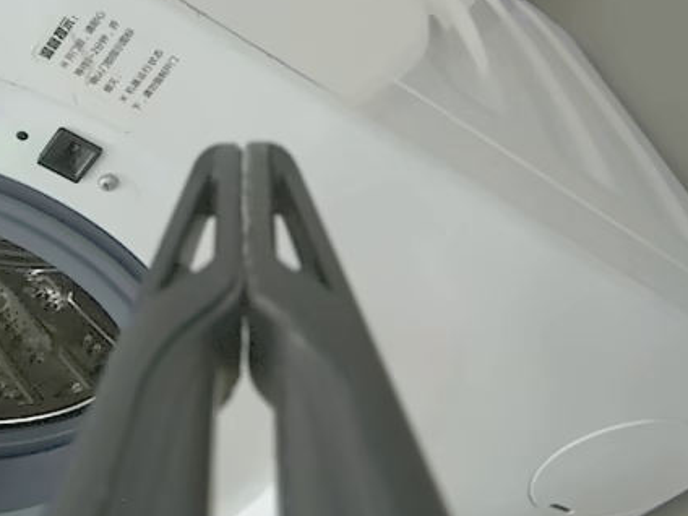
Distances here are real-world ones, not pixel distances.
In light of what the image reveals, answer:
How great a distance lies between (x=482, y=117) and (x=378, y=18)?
80mm

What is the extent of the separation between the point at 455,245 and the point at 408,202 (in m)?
0.038

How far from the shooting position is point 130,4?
0.278m

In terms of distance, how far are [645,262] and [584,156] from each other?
112 millimetres

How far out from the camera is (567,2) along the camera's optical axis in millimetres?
917

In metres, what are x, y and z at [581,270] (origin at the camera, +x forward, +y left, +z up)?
(0.411, -0.114, -0.004)

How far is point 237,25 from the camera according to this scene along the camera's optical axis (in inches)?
11.88

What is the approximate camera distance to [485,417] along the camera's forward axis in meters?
0.488

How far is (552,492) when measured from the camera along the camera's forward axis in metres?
0.553

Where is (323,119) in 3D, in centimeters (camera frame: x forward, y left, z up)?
(32.6, 0.8, 5.7)

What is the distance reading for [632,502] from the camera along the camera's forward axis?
0.578 meters

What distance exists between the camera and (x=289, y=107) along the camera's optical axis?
1.047 feet

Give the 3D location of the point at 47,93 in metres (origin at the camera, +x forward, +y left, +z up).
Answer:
(0.299, 0.117, 0.064)

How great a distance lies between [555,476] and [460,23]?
30.9 centimetres

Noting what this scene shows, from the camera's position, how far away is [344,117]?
328 mm

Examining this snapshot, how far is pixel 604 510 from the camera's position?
0.580m

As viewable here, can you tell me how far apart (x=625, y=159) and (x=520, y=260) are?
273mm

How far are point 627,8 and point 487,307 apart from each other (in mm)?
545
